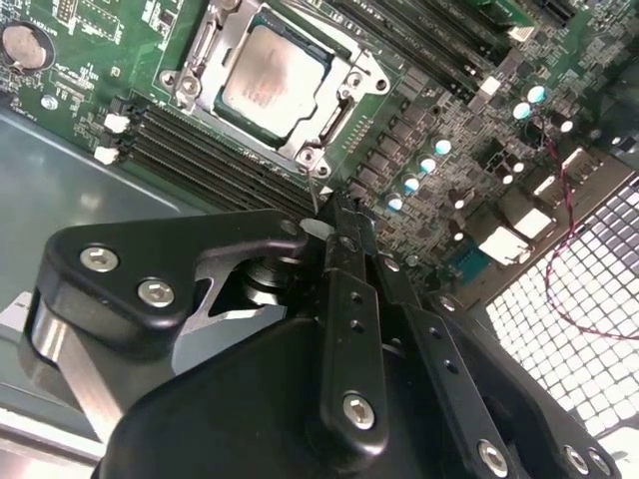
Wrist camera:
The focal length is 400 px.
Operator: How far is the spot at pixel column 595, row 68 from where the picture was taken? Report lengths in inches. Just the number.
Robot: 8
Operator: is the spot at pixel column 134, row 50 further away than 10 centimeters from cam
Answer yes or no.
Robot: yes
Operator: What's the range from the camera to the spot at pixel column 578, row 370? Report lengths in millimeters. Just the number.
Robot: 162
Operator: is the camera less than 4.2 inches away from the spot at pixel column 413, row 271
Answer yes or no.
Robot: no
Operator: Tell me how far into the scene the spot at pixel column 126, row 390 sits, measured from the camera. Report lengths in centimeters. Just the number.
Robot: 6
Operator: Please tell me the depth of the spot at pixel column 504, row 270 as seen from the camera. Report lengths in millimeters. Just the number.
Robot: 227
